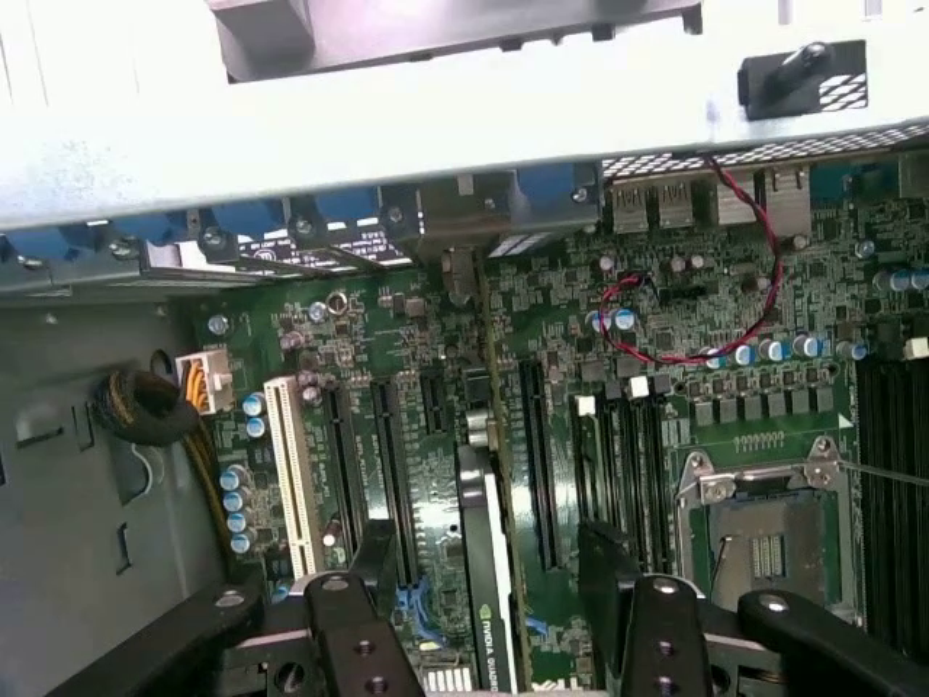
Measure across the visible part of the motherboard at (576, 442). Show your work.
Actual size ≈ 27.2 cm
Opposite edges: (230, 521), (857, 378)
Size in the image = √((857 − 230)² + (521 − 378)²) = 643 px
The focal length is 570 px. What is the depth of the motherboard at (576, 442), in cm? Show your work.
Distance = focal length × actual size ÷ size in the image = 570 × 27.2 ÷ 643 = 24.1 cm
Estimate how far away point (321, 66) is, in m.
0.240
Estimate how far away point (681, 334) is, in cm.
23.9
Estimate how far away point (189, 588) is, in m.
0.220
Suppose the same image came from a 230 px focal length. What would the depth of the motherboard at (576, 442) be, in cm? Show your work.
Distance = focal length × actual size ÷ size in the image = 230 × 27.2 ÷ 643 = 9.7 cm
